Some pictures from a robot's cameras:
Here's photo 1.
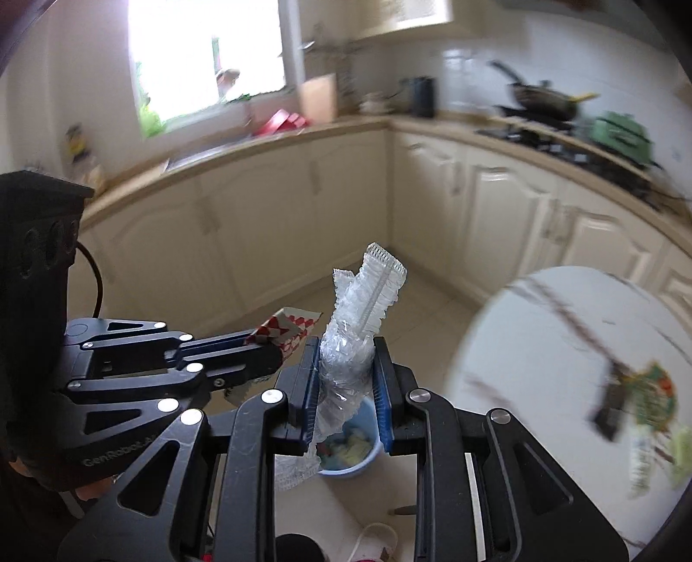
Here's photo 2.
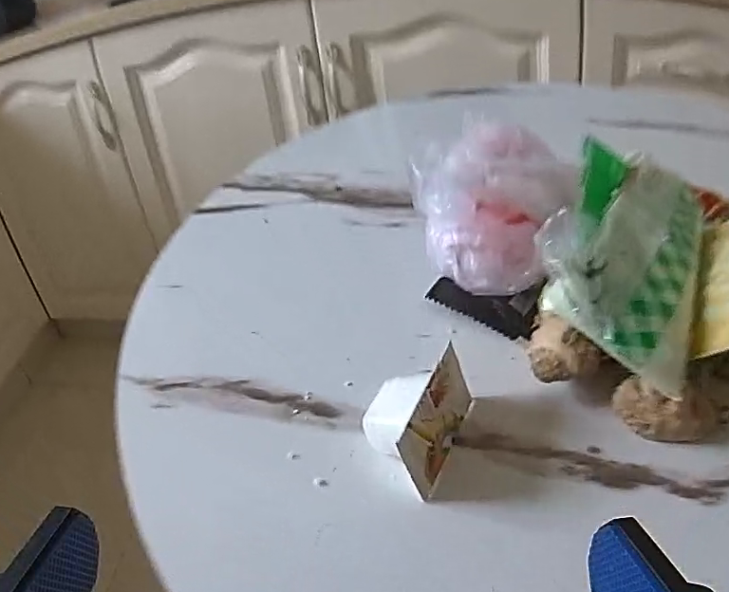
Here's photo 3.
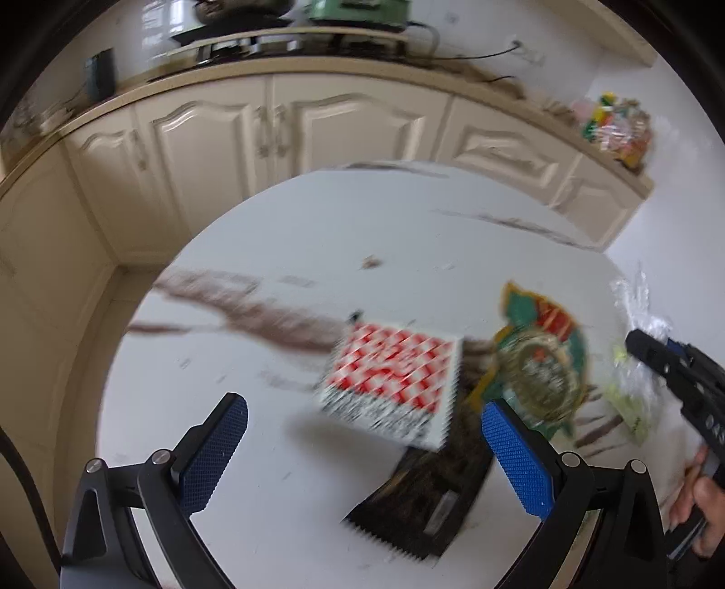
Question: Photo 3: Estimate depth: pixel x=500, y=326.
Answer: Somewhere near 22.0 cm.

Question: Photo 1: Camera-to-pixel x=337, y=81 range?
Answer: The camera is 129.9 cm from pixel x=337, y=81.

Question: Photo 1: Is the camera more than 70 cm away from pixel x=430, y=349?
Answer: Yes.

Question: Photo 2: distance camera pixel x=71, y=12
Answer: Approximately 110.4 cm.

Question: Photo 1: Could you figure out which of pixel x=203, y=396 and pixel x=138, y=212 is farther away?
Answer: Looks like pixel x=138, y=212.

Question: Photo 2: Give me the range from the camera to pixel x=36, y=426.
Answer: The depth is 119.4 cm.

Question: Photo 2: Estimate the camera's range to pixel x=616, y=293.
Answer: Roughly 23.3 cm from the viewpoint.

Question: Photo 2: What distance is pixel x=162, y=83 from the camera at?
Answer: Estimated at 99.0 cm.

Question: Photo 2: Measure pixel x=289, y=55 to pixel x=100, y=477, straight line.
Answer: Best guess: 84.5 cm.

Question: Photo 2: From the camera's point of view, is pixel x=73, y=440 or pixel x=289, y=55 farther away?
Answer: Pixel x=73, y=440 is the farther one.

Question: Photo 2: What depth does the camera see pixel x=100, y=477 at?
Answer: Somewhere near 106.7 cm.

